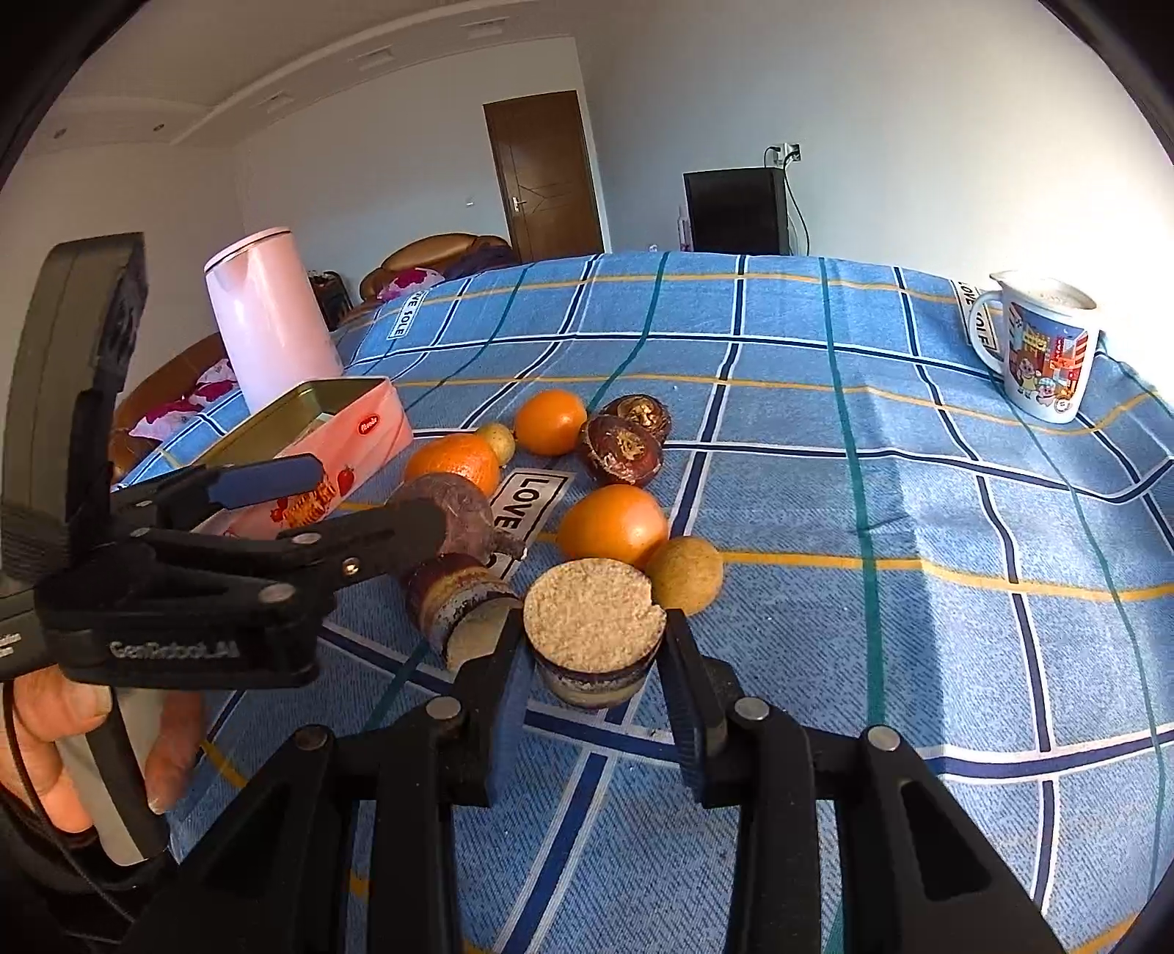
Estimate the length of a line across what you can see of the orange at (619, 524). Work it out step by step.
Real size ~ 3.9 cm
Edges: (563, 517), (669, 531)
Size in pixels = sqrt((669 - 563)**2 + (531 - 517)**2) = 107 px
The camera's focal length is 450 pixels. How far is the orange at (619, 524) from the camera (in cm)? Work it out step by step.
Depth = focal length * real size / size in pixels = 450 * 3.9 / 107 = 16.4 cm
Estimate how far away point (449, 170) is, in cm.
315.1
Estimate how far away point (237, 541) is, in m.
0.081
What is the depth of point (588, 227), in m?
3.868
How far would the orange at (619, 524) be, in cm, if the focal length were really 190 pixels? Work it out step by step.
Depth = focal length * real size / size in pixels = 190 * 3.9 / 107 = 6.9 cm
